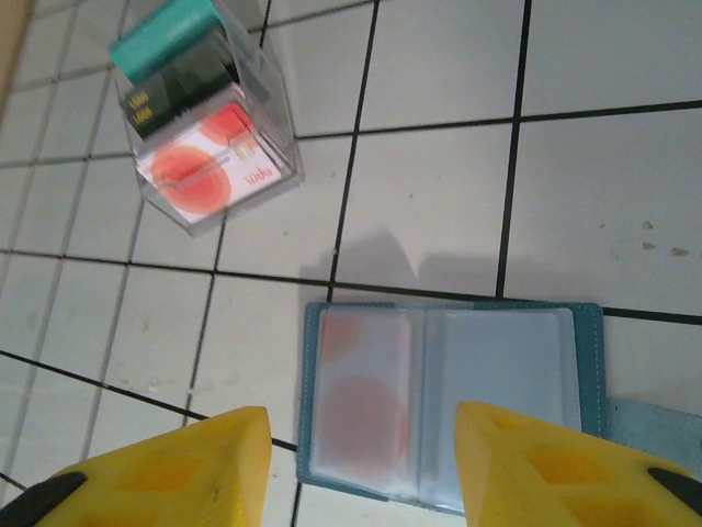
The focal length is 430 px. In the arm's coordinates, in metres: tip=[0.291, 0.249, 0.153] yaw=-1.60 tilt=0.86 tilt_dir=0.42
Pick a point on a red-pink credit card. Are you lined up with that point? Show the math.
Red-pink credit card: pixel (357, 406)
Where the gripper would land, going straight down: (487, 407)
Gap right in the picture ≈ -0.068 m
Gap up in the picture ≈ 0.001 m
Picture right, in the arm's axes = (cos(yaw), sin(yaw)) = (cos(-1.60), sin(-1.60)) = (-0.029, -1.000)
Picture up, in the arm's axes = (-sin(yaw), cos(yaw)) = (1.000, -0.029)
Move = gap right × picture right + gap up × picture up = -0.068 × (-0.029, -1.000) + 0.001 × (1.000, -0.029) = (0.003, 0.068) m
Target = tip + move = (0.291, 0.249) + (0.003, 0.068) = (0.294, 0.317) m
Distance to move = √(0.003² + 0.068²) = 0.068 m
Lined up (within 0.02 m)? 0.068 ≥ 0.02, so no
